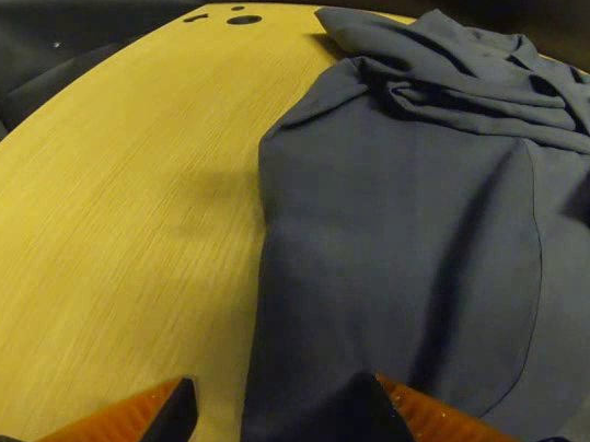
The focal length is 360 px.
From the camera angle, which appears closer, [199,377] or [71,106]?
[199,377]

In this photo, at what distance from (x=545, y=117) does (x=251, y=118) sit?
10.27 inches

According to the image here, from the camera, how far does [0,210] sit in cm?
22.0

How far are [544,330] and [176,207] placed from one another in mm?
233

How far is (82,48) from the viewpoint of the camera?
0.539 metres

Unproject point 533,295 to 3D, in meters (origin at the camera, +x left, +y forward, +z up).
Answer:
(-0.131, 0.155, -0.044)

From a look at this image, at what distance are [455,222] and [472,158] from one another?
0.074 meters

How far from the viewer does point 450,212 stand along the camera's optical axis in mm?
197

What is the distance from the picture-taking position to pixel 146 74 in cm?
35.2

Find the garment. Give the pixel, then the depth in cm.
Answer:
(448, 266), 17.2 cm

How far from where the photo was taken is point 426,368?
0.140 meters

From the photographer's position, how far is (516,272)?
164mm

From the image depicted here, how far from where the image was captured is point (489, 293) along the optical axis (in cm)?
15.8

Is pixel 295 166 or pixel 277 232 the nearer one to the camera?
pixel 277 232

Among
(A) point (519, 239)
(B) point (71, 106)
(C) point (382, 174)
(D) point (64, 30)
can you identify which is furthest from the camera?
(D) point (64, 30)

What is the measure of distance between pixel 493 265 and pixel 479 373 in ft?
0.220

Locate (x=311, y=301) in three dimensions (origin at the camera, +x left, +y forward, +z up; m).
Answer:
(-0.008, 0.162, -0.043)

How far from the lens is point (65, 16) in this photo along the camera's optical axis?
1.532ft
